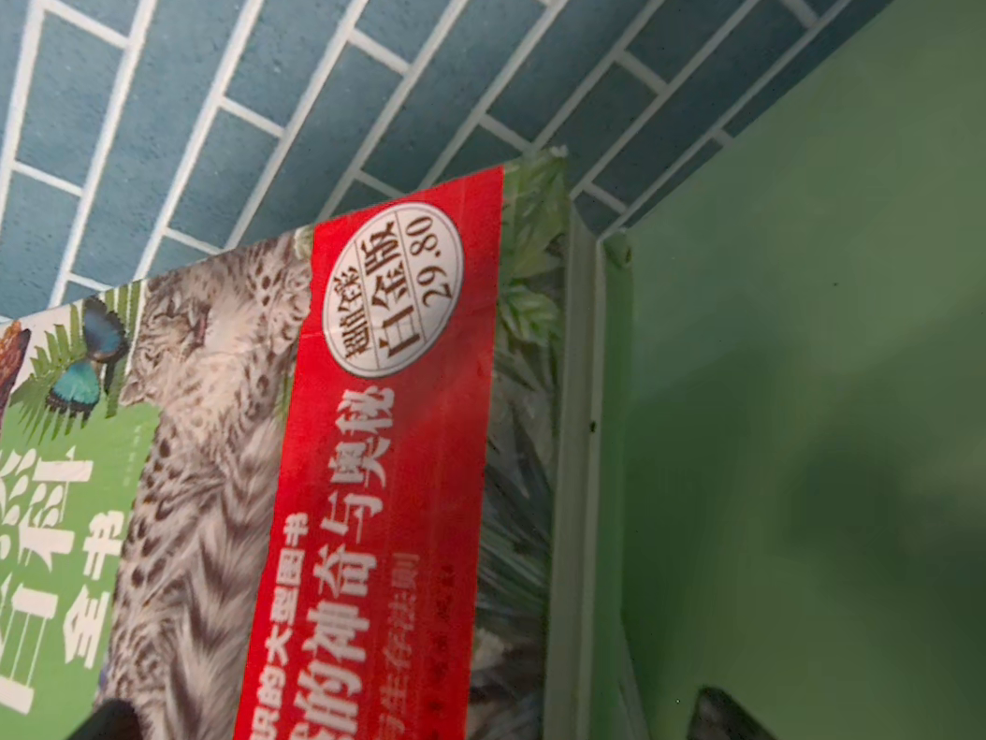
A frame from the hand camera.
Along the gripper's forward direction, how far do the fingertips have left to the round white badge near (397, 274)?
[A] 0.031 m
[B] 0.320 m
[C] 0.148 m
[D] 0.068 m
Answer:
[D]
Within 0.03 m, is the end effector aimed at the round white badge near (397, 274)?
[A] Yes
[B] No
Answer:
[B]
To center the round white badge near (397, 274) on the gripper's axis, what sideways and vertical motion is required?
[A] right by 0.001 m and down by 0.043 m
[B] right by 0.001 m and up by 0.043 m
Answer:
[B]
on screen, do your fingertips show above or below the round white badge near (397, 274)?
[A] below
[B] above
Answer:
[A]
